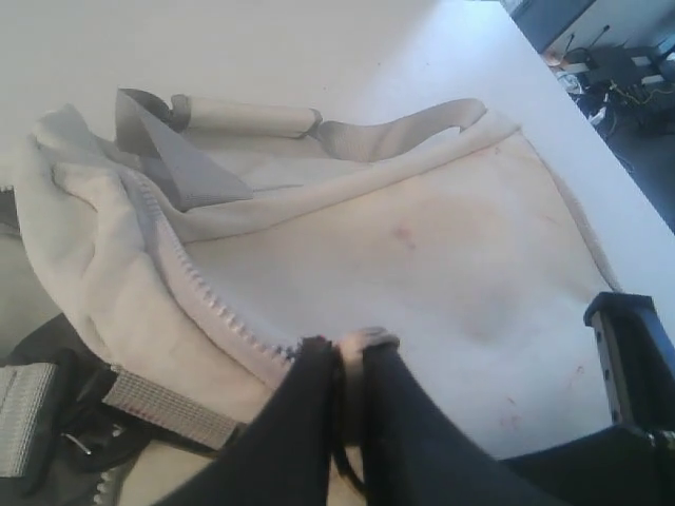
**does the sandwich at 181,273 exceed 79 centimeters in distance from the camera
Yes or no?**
There isn't a sandwich in this view.

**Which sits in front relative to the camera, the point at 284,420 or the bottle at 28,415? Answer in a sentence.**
I can't tell, because I don't see any bottle.

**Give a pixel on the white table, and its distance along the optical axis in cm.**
316,54, 58 centimeters

